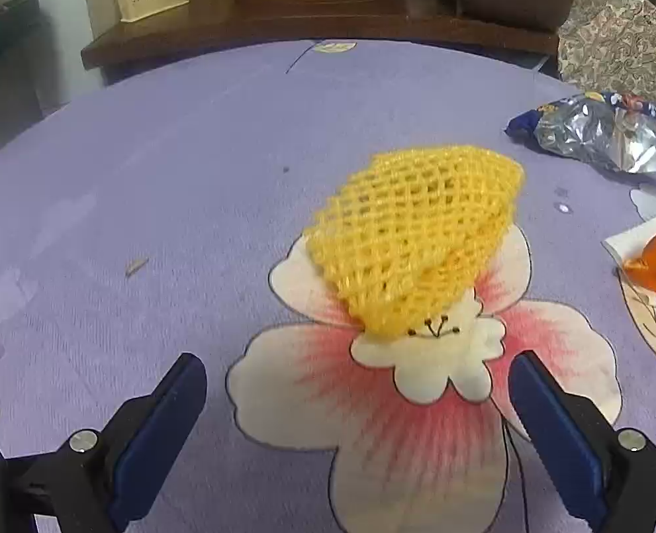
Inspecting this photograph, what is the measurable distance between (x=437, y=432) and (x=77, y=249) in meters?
0.20

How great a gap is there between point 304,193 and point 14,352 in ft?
0.59

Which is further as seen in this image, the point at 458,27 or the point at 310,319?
the point at 458,27

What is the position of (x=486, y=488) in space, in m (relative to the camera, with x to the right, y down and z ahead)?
(0.054, 0.080, 0.121)

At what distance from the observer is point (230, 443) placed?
0.444ft

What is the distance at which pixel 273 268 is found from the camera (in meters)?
0.19

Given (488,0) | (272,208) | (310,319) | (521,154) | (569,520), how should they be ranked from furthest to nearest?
(488,0)
(521,154)
(272,208)
(310,319)
(569,520)

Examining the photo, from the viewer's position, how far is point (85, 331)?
0.538 ft

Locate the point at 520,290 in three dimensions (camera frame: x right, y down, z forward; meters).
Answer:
(0.092, 0.012, 0.179)

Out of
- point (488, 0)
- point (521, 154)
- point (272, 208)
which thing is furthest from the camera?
point (488, 0)

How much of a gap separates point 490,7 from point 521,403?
62.2 centimetres

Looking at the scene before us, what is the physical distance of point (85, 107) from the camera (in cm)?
31.6

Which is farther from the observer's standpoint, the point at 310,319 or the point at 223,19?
the point at 223,19

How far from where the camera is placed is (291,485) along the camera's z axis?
12.6 centimetres

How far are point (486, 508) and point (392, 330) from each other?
7.5 centimetres

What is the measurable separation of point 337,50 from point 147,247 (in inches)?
11.65

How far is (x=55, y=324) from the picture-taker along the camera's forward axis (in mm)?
166

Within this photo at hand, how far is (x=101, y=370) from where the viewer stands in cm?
15.2

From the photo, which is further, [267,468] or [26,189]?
[26,189]

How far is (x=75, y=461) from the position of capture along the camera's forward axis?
0.07 meters

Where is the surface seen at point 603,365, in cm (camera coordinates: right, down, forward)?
(12.3, 4.6, 14.9)

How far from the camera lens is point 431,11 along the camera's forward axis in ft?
1.74

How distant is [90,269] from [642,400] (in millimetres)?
277
